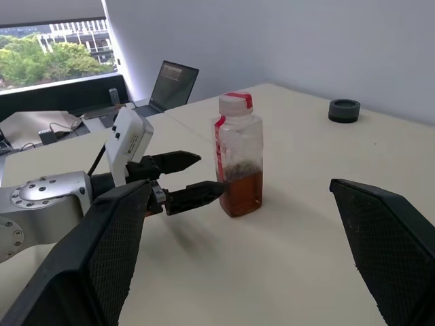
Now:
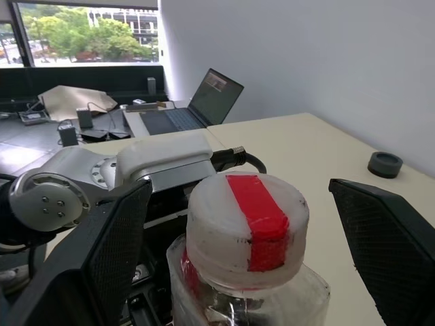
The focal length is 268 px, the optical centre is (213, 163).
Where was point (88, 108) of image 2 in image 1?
[50, 129]
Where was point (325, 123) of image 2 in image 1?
[284, 89]
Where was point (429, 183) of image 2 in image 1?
[389, 118]
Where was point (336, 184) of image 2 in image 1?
on the gripper
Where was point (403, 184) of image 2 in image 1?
[365, 126]
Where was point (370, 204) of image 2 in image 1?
on the gripper
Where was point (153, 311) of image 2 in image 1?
moved
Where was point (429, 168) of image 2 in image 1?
[388, 107]
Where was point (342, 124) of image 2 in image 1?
[300, 87]
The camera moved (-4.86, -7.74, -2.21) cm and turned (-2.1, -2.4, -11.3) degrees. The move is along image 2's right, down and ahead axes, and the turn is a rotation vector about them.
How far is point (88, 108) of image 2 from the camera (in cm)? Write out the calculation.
In image 1: (50, 129)
Lens distortion: small
With the camera's turn undone = (50, 129) rotated by (2.1, 2.4, 11.3) degrees = (74, 90)
Disparity in y = 90 - 108 = -18 px
Pixels from centre = 90 - 163 = -73 px
Depth = (focal length × move down - pixels from centre × move ahead) / disparity = (268 × (-7.74) - (-73) × (-2.21)) / (-18) = (-2074.32 - 161.33) / (-18) = -2235.65 / (-18) = 124.2 cm
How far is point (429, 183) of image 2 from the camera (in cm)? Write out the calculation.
In image 1: (389, 118)
Lens distortion: small
With the camera's turn undone = (389, 118) rotated by (2.1, 2.4, 11.3) degrees = (413, 144)
Disparity in y = 144 - 183 = -39 px
Pixels from centre = 144 - 163 = -19 px
Depth = (focal length × move down - pixels from centre × move ahead) / disparity = (268 × (-7.74) - (-19) × (-2.21)) / (-39) = (-2074.32 - 41.99) / (-39) = -2116.31 / (-39) = 54.3 cm
